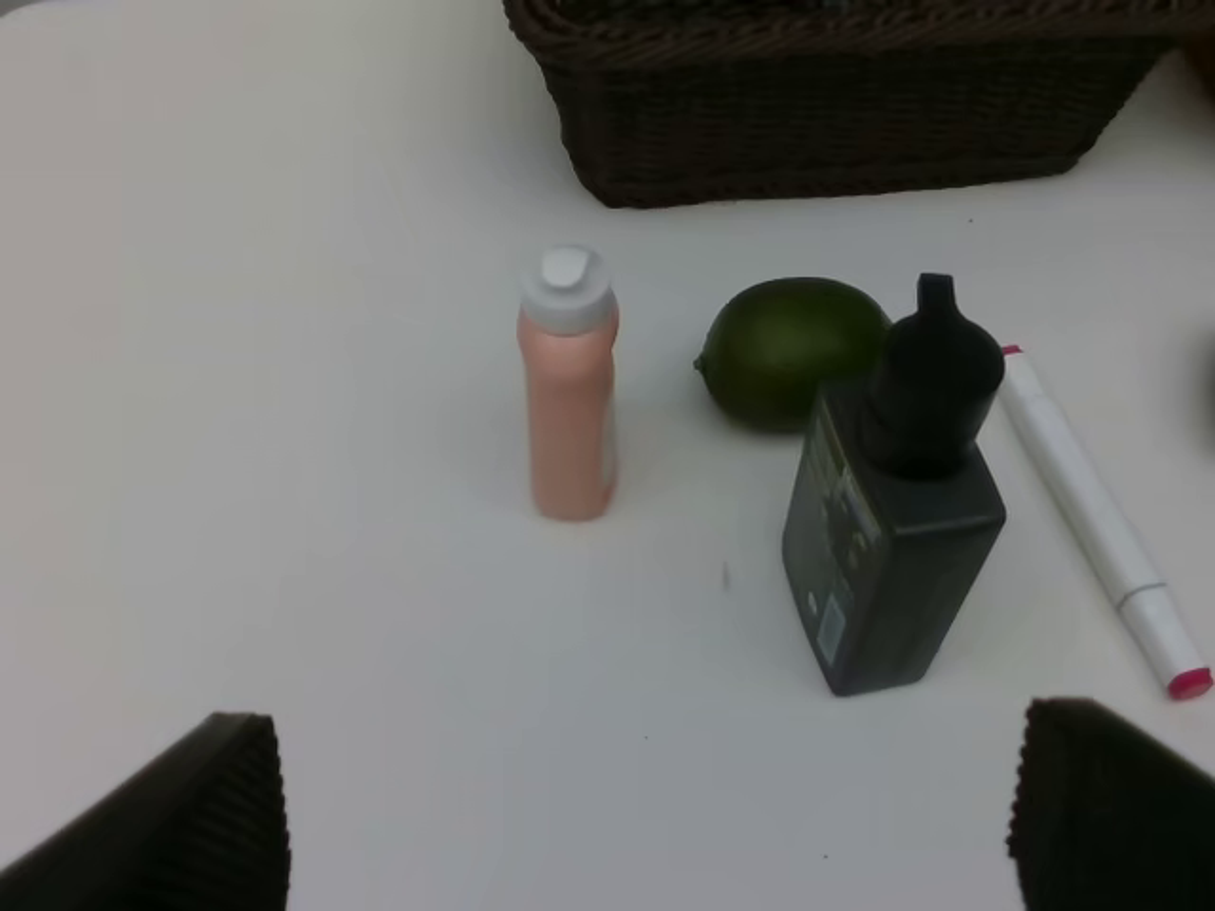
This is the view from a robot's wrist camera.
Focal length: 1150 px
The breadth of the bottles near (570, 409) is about twenty-nine millimetres.
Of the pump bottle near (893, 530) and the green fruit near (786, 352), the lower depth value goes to the pump bottle.
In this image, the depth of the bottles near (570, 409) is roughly three hundred eighty-one millimetres.
